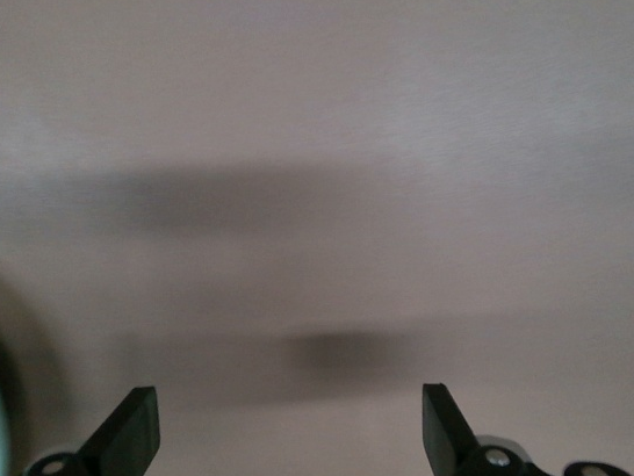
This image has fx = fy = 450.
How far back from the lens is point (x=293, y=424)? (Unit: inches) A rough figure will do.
Roughly 9 inches from the viewpoint.
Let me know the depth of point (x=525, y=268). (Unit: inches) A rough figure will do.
I'd estimate 8 inches.
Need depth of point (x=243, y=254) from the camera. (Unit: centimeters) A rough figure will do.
Looks like 20 centimeters.
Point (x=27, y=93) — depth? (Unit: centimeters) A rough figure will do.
19 centimeters, roughly.
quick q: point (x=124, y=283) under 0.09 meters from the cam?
nope
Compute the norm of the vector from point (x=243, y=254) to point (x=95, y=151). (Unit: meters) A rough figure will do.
0.08 meters or so.
